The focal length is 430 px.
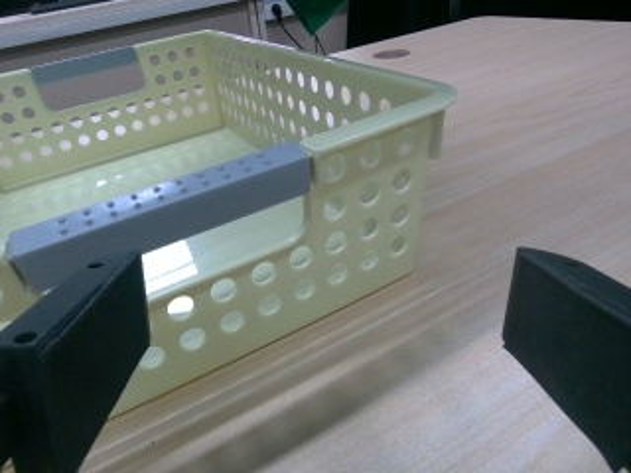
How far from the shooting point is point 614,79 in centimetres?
38.6

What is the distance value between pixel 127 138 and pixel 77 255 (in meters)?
0.289

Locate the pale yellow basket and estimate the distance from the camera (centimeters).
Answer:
(367, 97), 19.9 centimeters

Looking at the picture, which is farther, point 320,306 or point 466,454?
point 320,306

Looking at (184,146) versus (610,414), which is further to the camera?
(184,146)

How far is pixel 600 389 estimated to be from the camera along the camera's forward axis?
74 mm

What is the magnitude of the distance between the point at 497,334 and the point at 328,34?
1744mm

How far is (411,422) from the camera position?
0.140m

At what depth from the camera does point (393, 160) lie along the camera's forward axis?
6.08 inches

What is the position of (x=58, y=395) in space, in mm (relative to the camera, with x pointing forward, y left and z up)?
(60, 38, -23)

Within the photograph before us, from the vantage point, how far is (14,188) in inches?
12.66

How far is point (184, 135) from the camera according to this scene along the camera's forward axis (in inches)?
14.85

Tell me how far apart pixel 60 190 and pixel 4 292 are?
0.822 ft

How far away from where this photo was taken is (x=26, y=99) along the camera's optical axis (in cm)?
31.0

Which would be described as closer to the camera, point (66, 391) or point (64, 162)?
point (66, 391)

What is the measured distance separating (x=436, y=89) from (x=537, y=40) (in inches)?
19.13

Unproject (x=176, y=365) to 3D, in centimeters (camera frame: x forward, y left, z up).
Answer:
(15.0, 5.0, -4.6)

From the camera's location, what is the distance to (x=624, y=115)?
322mm
